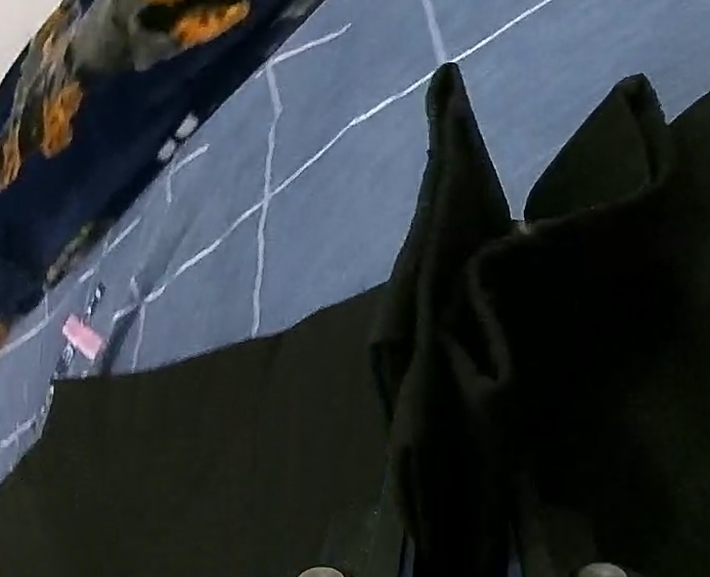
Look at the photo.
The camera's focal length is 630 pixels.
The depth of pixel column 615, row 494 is 11.8 cm.
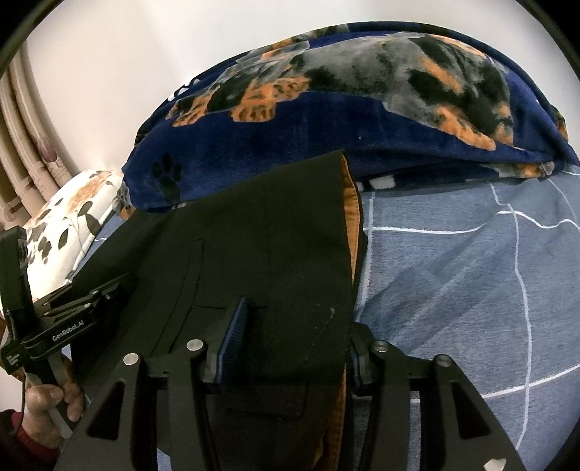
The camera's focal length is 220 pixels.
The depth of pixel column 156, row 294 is 16.3 cm.
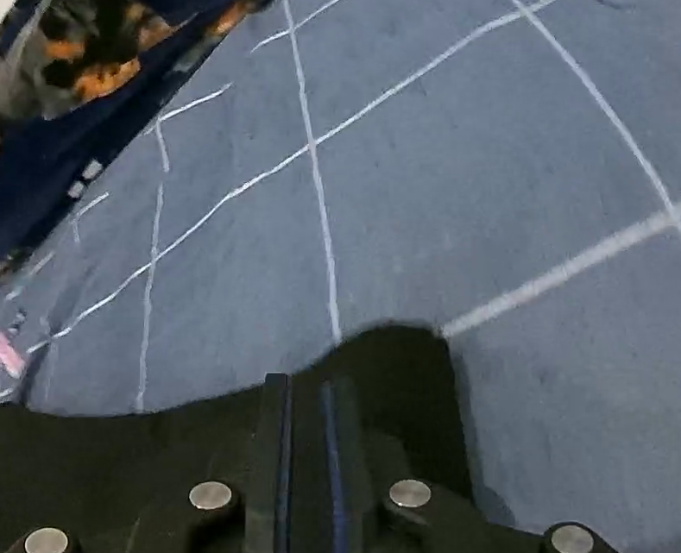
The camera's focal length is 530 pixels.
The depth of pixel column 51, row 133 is 41.0 cm.
